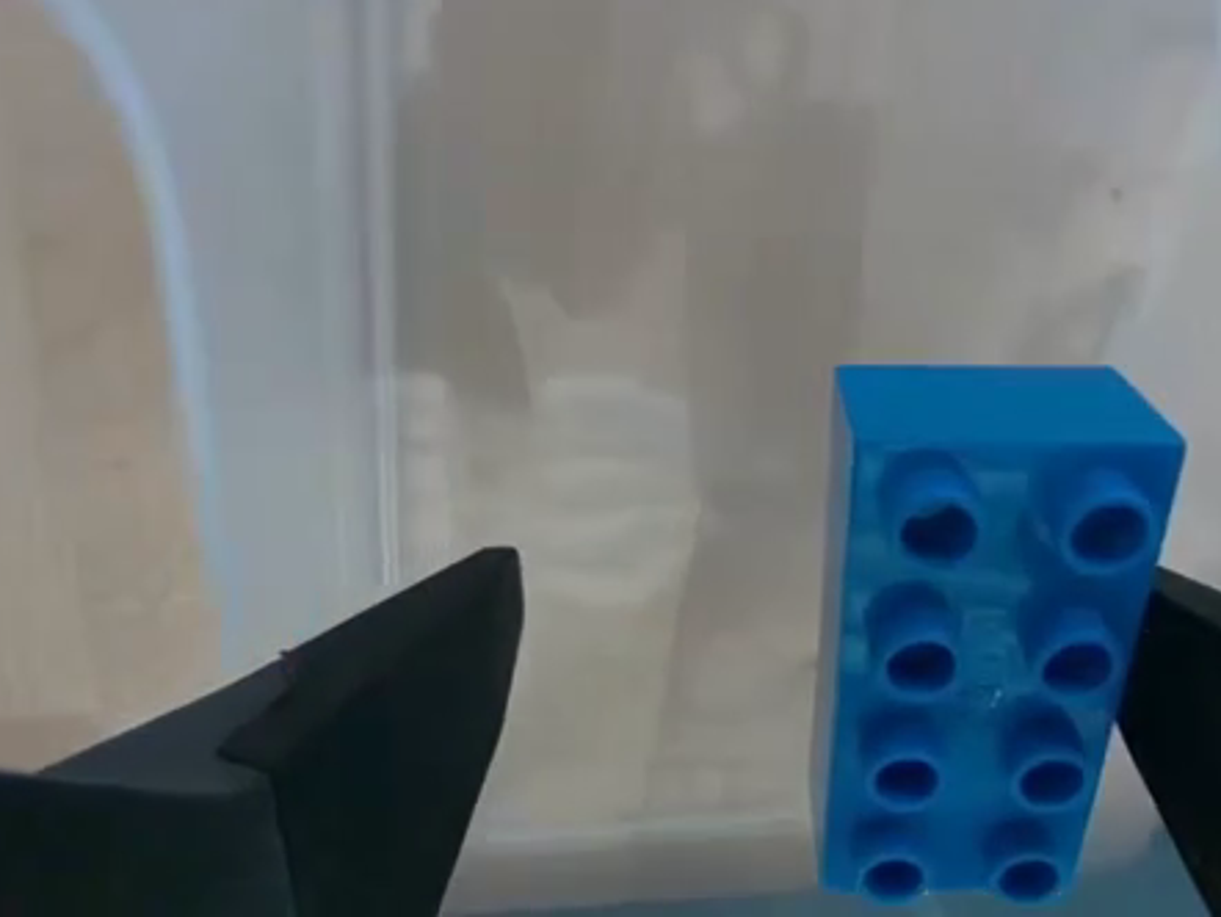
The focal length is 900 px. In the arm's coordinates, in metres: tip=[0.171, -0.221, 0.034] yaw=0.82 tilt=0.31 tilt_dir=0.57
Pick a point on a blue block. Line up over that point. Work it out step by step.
Blue block: pixel (1004, 465)
Where the gripper would land: (798, 583)
Offset right in the picture ≈ 0.008 m
Offset up in the picture ≈ 0.028 m
Picture right, in the arm's axes = (cos(yaw), sin(yaw)) = (cos(0.82), sin(0.82)) = (0.682, 0.731)
Picture up, in the arm's axes = (-sin(yaw), cos(yaw)) = (-0.731, 0.682)
Move = offset right * picture right + offset up * picture up = 0.008 * (0.682, 0.731) + 0.028 * (-0.731, 0.682) = (-0.015, 0.025) m
New position = tip + move = (0.171, -0.221) + (-0.015, 0.025) = (0.156, -0.196) m
Length of the move = sqrt((-0.015)^2 + 0.025^2) = 0.029 m
Lined up to begin with (within 0.02 m)? 0.029 >= 0.02, so no
